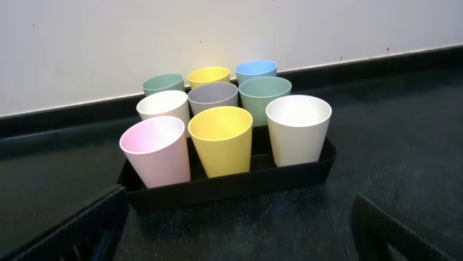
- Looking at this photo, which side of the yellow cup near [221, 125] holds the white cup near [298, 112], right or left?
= right
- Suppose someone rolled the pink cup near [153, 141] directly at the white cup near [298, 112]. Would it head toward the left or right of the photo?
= right
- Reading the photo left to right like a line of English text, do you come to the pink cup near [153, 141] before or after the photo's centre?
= before
